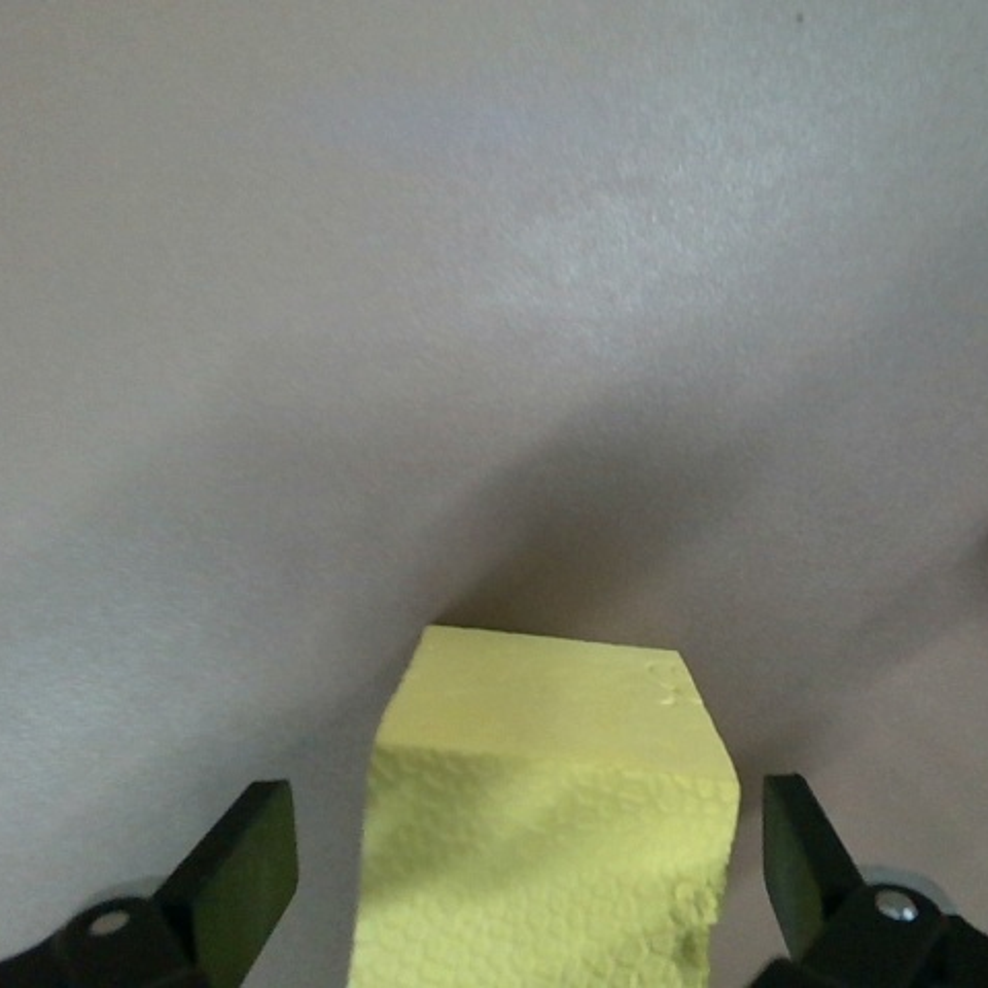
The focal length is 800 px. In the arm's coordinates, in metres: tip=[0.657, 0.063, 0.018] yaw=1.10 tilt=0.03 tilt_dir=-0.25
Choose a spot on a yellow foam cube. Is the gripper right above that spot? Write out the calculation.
Yellow foam cube: pixel (548, 832)
Where the gripper would land: (530, 787)
Gap right in the image: about 0.005 m
Gap up in the image: about 0.014 m (measured parallel to the ground, though from here the point appears below the landing spot)
Image right, in the arm's axes = (cos(yaw), sin(yaw)) = (cos(1.10), sin(1.10)) = (0.454, 0.891)
Image up, in the arm's axes = (-sin(yaw), cos(yaw)) = (-0.891, 0.454)
Move = gap right * image right + gap up * image up = 0.005 * (0.454, 0.891) + 0.014 * (-0.891, 0.454) = (-0.010, 0.011) m
New position = tip + move = (0.657, 0.063) + (-0.010, 0.011) = (0.647, 0.074) m
Distance to move = sqrt((-0.010)^2 + 0.011^2) = 0.015 m
Lined up (within 0.02 m)? 0.015 < 0.02, so yes
